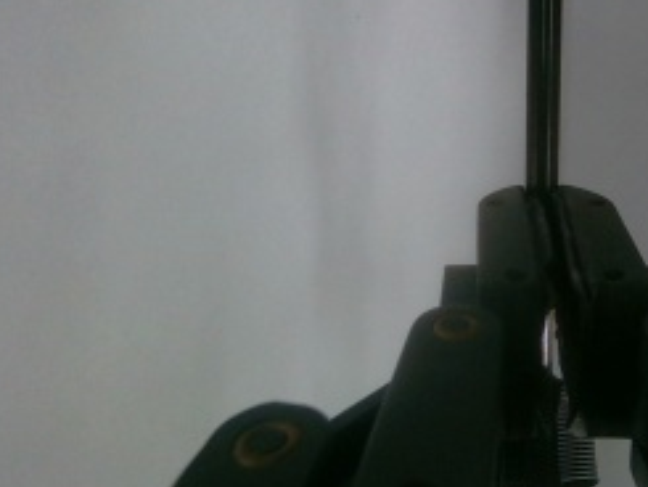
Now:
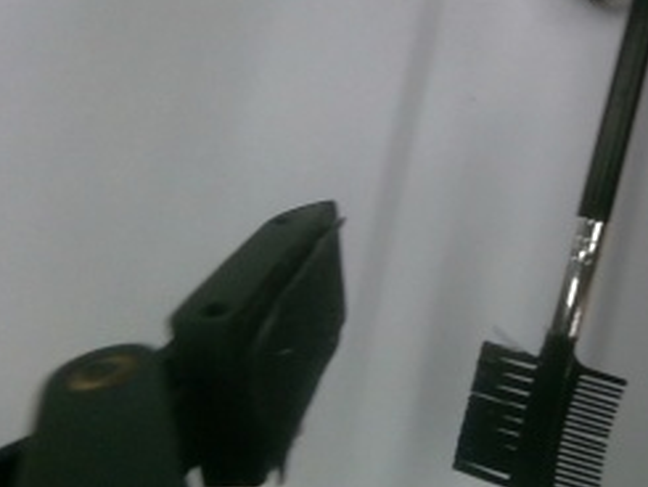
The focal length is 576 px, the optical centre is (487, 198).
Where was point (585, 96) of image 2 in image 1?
[481, 3]
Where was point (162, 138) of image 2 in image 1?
[17, 92]
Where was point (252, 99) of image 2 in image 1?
[113, 37]
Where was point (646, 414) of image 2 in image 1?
hidden
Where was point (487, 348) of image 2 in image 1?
moved
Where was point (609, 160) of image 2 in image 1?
moved
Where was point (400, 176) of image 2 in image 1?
[294, 108]
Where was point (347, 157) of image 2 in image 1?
[233, 93]
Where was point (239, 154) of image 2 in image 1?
[111, 102]
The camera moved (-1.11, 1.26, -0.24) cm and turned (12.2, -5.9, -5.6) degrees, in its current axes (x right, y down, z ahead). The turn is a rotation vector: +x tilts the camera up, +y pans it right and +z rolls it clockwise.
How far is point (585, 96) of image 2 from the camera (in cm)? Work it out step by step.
Match in image 1: (481, 3)
Lens distortion: small
Without the rotation = (481, 3) rotated by (-12.2, 5.9, 5.6) degrees = (552, 135)
Disparity in y = 135 − 96 = 39 px
Pixels from centre = 135 − 198 = -63 px
Depth = (focal length × move down − pixels from centre × move ahead) ÷ disparity = (576 × 1.26 − (-63) × (-0.24)) ÷ 39 = (725.76 − 15.12) ÷ 39 = 710.64 ÷ 39 = 18.2 cm
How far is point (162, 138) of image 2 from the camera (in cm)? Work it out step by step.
Match in image 1: (17, 92)
Lens distortion: small
Without the rotation = (17, 92) rotated by (-12.2, 5.9, 5.6) degrees = (123, 181)
Disparity in y = 181 − 138 = 43 px
Pixels from centre = 181 − 198 = -17 px
Depth = (focal length × move down − pixels from centre × move ahead) ÷ disparity = (576 × 1.26 − (-17) × (-0.24)) ÷ 43 = (725.76 − 4.08) ÷ 43 = 721.68 ÷ 43 = 16.8 cm
